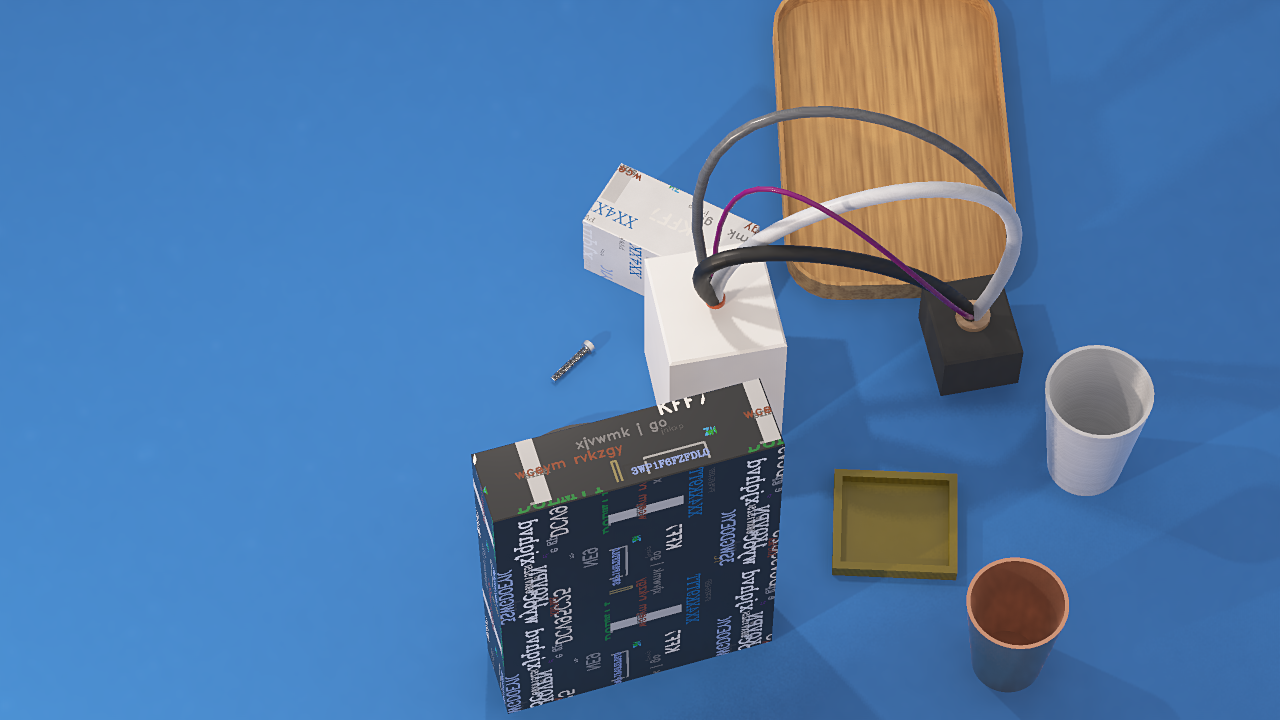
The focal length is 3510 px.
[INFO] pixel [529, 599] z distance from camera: 2.51 metres
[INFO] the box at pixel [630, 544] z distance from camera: 2.48 metres
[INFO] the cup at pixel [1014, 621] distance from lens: 2.68 metres
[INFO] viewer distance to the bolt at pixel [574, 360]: 2.81 metres
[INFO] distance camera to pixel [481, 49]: 2.98 metres
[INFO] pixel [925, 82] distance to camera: 2.96 metres
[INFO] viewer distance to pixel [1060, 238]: 2.88 metres
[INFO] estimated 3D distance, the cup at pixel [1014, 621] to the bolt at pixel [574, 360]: 0.41 metres
